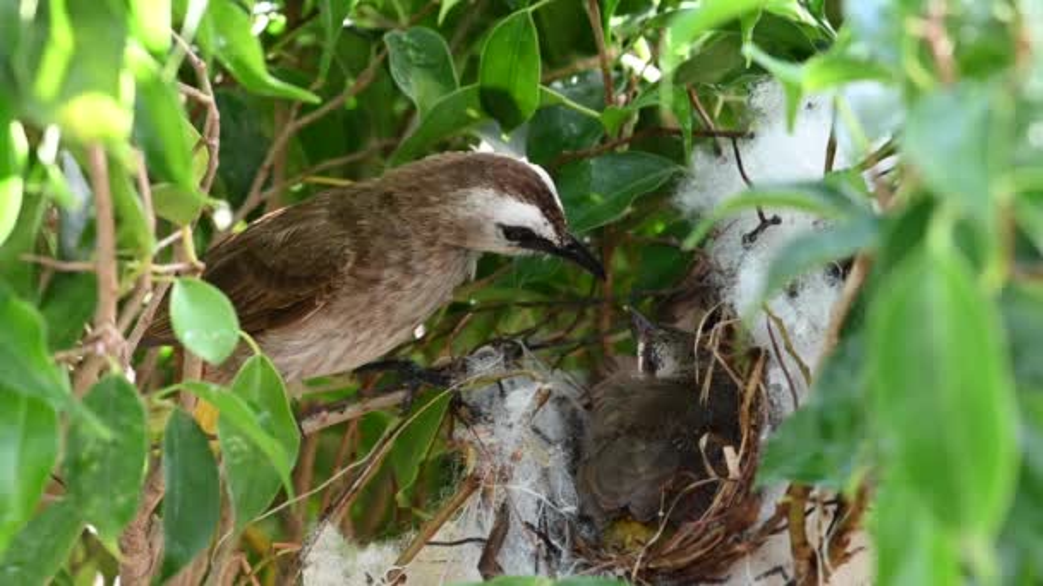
Question: how far away is the green leaf @ (944, 391) from the camera in this shot
Use centimeters.
Answer: 51.2

Question: point (192, 449) or point (992, 9) nearer to camera
Answer: point (992, 9)

Question: How far does point (942, 393) lie from the point of view of this shot? Use centimeters.
Answer: 51.2

Question: Checking: how far is point (95, 95) from my camera right now? Use centimeters.
Answer: 58.8

